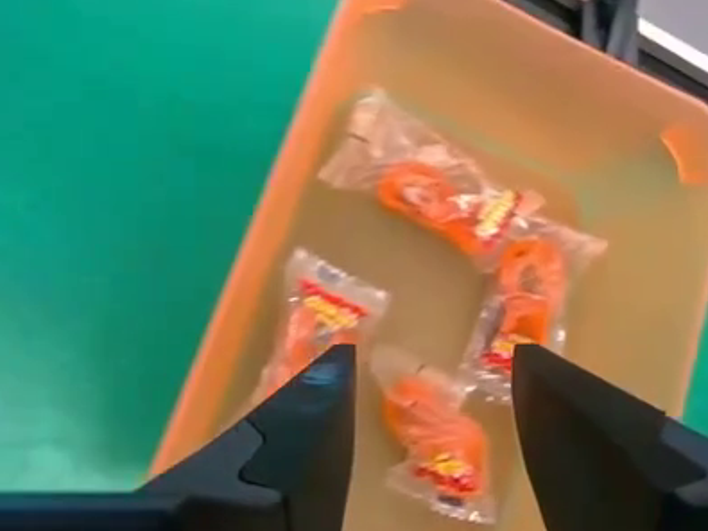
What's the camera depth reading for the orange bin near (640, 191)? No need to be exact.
204 millimeters
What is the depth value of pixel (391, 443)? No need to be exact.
205 millimeters
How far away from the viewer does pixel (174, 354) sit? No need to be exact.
197 millimeters
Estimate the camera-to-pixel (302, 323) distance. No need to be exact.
196 millimeters
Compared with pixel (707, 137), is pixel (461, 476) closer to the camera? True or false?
false
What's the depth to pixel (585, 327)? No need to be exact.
208 millimeters
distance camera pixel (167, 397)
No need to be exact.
195 millimeters
